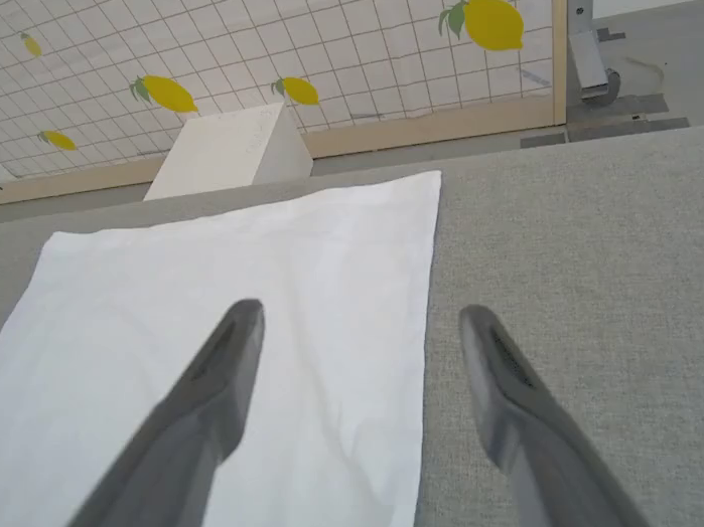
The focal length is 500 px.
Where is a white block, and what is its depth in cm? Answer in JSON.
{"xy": [237, 149], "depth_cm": 86.9}
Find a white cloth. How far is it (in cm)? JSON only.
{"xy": [326, 252], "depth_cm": 32.7}
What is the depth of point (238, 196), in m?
0.423
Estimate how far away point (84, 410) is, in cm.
30.7
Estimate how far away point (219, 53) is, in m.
0.857
